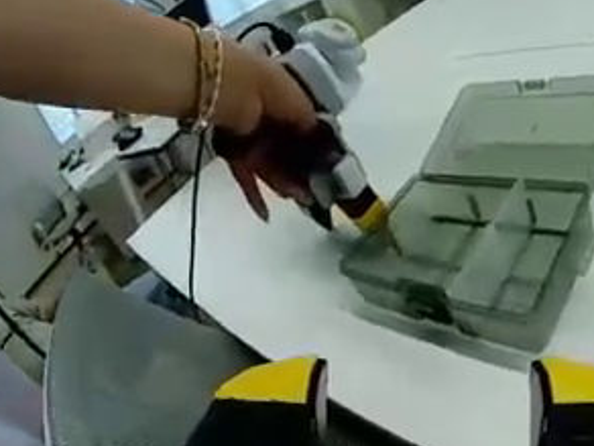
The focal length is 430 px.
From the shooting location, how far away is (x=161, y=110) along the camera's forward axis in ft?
0.883

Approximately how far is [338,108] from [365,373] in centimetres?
21.0

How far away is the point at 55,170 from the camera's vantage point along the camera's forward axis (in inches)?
150.58

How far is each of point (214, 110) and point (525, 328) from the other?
238mm

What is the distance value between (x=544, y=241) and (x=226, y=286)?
344 mm

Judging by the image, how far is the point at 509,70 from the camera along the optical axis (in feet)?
1.772

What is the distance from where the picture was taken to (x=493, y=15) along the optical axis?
77.9 cm

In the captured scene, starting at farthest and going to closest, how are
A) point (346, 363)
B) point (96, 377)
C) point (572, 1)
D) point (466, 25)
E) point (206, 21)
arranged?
1. point (206, 21)
2. point (466, 25)
3. point (572, 1)
4. point (346, 363)
5. point (96, 377)

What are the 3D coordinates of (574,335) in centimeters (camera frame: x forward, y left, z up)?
(21.9, -16.6, -7.6)

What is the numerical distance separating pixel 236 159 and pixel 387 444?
24.2 centimetres

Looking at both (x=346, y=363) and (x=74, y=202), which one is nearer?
(x=346, y=363)

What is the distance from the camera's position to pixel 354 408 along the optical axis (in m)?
0.278

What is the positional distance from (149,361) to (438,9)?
1142 mm

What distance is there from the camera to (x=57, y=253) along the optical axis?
3591mm

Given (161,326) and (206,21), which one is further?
(206,21)

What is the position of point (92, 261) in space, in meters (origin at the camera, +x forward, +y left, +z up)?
(3.459, 1.819, -0.374)

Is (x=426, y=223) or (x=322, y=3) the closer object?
(x=426, y=223)

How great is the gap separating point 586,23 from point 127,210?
8.676 feet

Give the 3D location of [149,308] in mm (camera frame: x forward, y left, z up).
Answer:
(384, 142, -81)

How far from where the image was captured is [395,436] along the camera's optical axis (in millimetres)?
249

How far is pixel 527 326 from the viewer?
0.695ft

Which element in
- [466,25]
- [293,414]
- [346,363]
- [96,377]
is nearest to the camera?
[293,414]

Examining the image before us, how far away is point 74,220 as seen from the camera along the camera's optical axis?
3.437m
